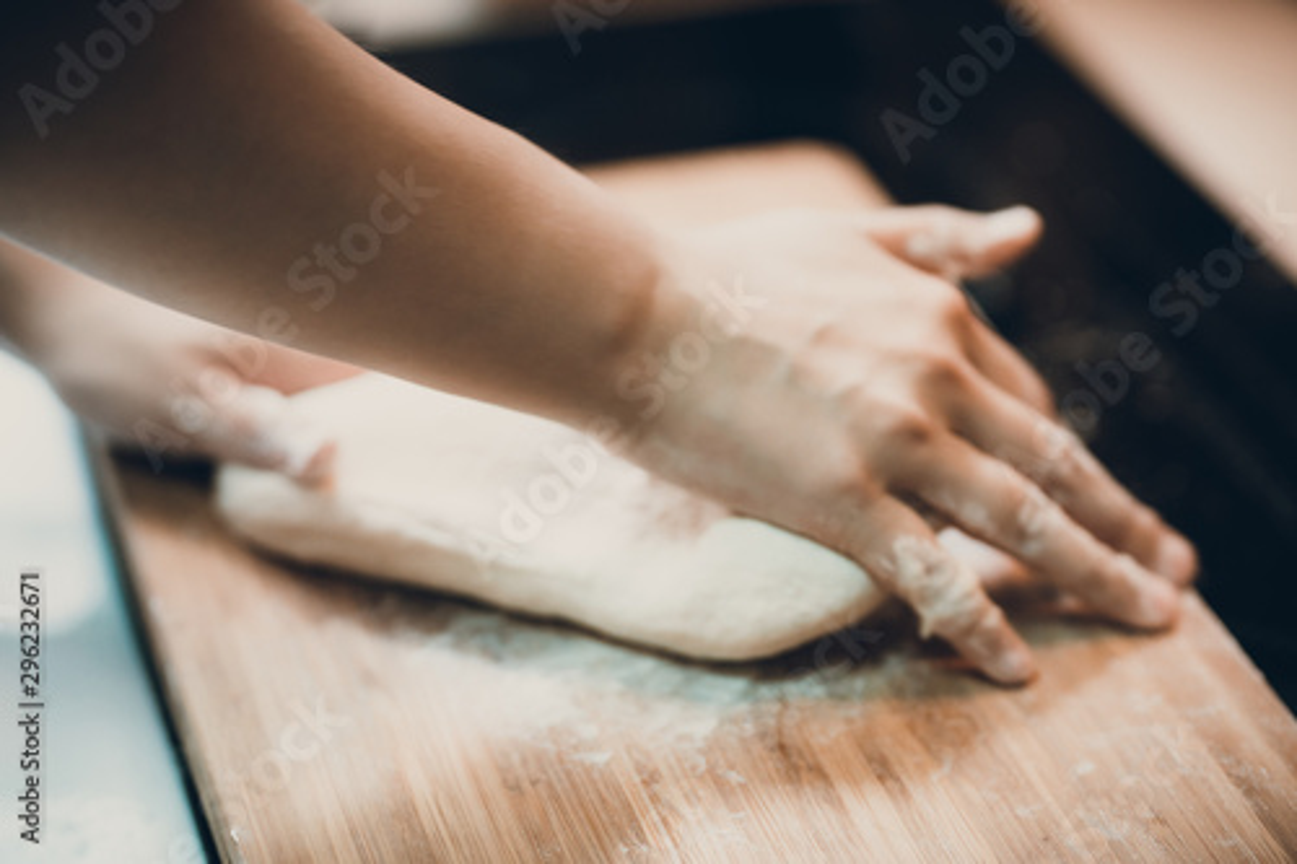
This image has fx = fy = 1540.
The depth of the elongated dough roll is 0.513 m.
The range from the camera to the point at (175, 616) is 0.506 m.
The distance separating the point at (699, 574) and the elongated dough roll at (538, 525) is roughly 0.058 m.
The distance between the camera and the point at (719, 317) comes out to 0.484 m.
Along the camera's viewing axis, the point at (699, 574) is 0.494 m out.
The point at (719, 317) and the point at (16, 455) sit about 0.256 m from each other.
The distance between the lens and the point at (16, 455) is 0.544 m.
